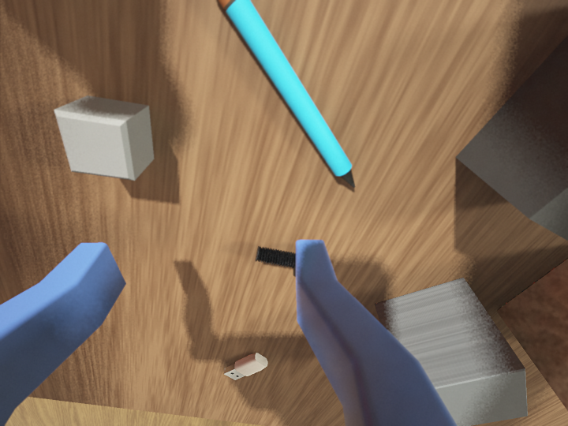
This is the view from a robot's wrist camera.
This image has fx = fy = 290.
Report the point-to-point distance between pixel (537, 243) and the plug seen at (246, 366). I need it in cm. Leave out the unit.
18.7
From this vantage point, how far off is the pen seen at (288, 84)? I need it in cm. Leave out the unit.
9.6
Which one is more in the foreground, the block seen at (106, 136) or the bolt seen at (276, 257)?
block
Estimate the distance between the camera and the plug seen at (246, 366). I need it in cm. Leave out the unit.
20.0
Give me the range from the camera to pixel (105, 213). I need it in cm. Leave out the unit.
13.5
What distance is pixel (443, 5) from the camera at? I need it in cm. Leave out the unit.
9.0
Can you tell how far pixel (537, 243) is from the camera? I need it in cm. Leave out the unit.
14.6
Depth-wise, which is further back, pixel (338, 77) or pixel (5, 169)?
pixel (5, 169)
